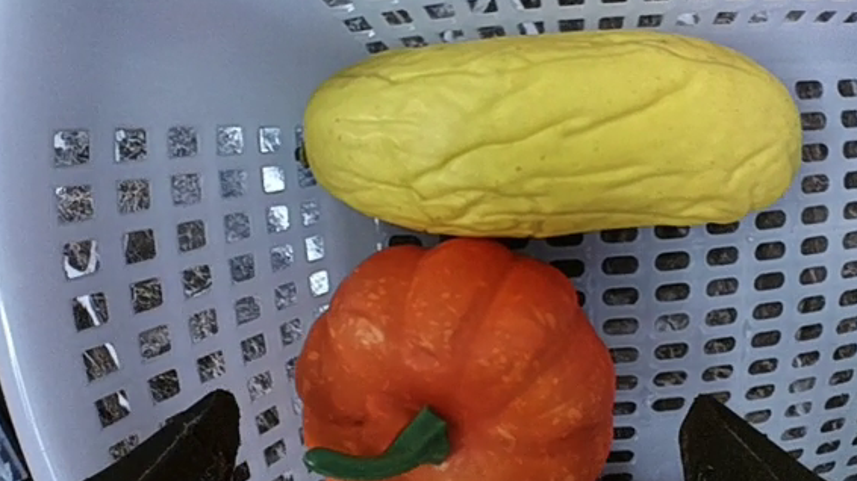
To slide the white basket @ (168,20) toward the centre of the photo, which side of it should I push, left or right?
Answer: Left
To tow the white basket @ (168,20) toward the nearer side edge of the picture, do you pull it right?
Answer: No
